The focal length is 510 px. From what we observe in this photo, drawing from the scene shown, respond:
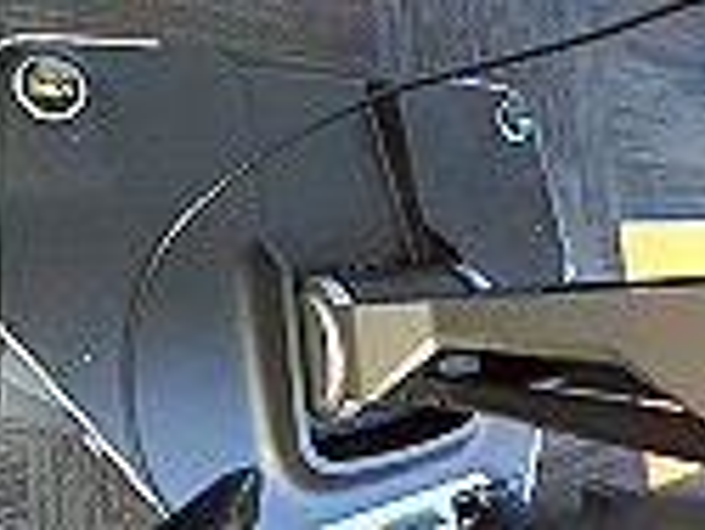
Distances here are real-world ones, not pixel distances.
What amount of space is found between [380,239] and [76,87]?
333 mm

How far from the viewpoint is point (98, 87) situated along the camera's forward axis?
43.1 centimetres

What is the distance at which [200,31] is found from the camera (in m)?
0.768

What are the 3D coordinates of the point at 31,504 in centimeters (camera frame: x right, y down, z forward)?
(-40.7, 30.4, 60.5)

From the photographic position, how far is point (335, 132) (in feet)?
1.953

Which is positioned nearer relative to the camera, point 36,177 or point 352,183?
point 36,177

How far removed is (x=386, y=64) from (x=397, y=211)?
1.529ft

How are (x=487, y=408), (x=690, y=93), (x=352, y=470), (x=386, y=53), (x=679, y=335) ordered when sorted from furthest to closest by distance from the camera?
(x=690, y=93) > (x=386, y=53) > (x=352, y=470) > (x=487, y=408) > (x=679, y=335)

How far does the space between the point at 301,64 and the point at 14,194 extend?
58.1cm

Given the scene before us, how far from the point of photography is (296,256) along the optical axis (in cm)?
51.5

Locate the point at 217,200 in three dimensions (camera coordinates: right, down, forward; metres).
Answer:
(-0.126, -0.060, 0.464)

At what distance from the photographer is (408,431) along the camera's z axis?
520mm

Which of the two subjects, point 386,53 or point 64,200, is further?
point 386,53

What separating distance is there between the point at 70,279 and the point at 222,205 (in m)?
0.145

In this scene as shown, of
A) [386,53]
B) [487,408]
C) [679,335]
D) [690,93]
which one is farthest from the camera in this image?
[690,93]

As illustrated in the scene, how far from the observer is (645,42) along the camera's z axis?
1.358m

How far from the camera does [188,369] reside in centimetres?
41.7

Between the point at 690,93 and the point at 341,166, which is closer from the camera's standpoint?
the point at 341,166

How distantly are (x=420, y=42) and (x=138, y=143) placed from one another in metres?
0.720

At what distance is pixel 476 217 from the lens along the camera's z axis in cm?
62.5

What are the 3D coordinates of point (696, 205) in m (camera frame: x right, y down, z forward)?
(0.909, -0.156, 1.399)

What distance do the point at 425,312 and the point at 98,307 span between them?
0.258 meters

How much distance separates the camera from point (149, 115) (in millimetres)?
450
